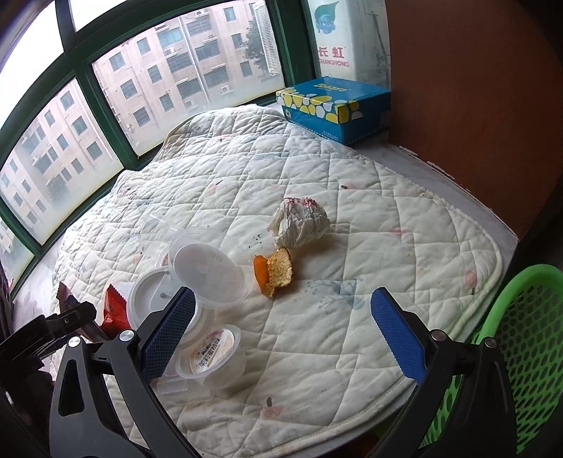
**Estimate depth: pixel (183, 321). I need it in centimeters.**
Close to 9.2 centimetres.

**From the camera's point of view, is the crumpled paper wrapper at pixel (301, 221) or the blue tissue box at pixel (337, 105) farther away?**
Looks like the blue tissue box.

**please estimate depth for pixel (205, 74)
I need it in centimeters.**
It's roughly 51.0 centimetres from the lens.

**How far is it from pixel (145, 267) over to the crumpled paper wrapper at pixel (301, 221) in centimeters?**
It comes to 24.5 centimetres.

